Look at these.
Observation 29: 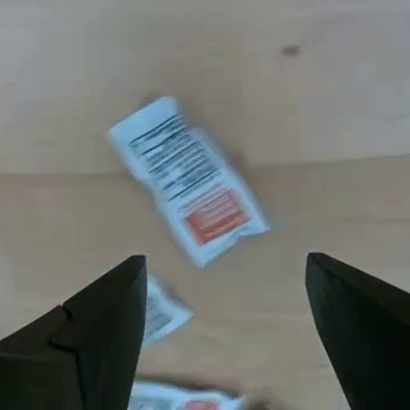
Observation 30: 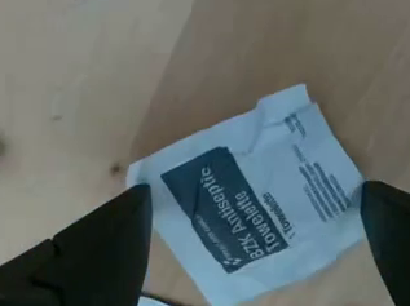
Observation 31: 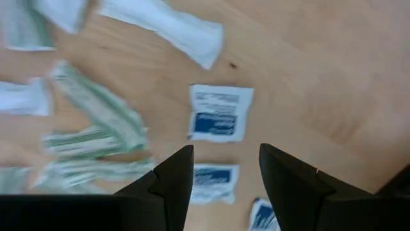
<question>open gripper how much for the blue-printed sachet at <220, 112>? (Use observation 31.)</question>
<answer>1.8 inches</answer>
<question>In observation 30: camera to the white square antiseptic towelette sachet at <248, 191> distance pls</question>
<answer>4.4 inches</answer>
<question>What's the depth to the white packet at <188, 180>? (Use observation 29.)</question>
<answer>5.2 inches</answer>
